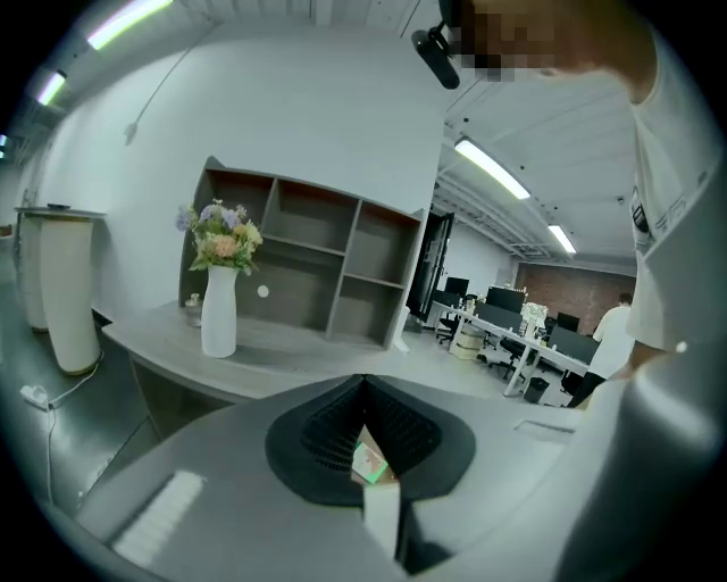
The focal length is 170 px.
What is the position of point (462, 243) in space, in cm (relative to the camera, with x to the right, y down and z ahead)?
(219.3, -104.6, 333.8)

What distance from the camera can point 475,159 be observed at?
4.127 ft

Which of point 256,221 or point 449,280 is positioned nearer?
point 256,221

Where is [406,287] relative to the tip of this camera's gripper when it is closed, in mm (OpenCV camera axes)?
(165, -72, 548)

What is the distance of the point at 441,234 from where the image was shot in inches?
121.87

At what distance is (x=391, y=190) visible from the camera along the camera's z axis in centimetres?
69.5

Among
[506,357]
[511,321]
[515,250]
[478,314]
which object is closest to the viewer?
[511,321]

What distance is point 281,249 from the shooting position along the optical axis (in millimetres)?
640

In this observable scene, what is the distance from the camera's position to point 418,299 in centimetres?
345.1

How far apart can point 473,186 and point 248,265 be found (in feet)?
10.334

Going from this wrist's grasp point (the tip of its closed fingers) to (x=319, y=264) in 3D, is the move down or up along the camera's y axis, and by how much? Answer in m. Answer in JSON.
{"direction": "up", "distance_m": 0.166}

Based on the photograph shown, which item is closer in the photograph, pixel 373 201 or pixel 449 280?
pixel 373 201

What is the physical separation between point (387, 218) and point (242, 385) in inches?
28.94

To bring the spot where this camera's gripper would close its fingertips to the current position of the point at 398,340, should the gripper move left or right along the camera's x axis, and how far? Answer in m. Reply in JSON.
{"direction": "right", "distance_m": 0.272}

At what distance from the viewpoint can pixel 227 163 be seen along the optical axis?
1.710 ft

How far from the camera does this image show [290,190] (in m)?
0.574

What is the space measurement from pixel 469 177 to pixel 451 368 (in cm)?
276.7

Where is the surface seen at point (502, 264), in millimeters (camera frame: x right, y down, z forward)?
(3639, -715, 3674)

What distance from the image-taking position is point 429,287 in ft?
10.415

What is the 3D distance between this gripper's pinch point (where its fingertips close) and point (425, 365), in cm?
231.7

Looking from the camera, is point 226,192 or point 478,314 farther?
point 478,314

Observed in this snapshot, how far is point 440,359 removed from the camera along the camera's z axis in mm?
2315

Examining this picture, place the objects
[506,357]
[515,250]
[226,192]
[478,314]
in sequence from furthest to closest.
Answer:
[515,250] → [506,357] → [478,314] → [226,192]

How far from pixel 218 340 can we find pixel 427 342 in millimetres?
3135

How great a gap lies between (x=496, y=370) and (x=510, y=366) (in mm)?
238

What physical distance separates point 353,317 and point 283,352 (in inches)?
13.70

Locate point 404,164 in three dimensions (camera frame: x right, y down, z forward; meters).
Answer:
(0.202, -0.601, 0.684)
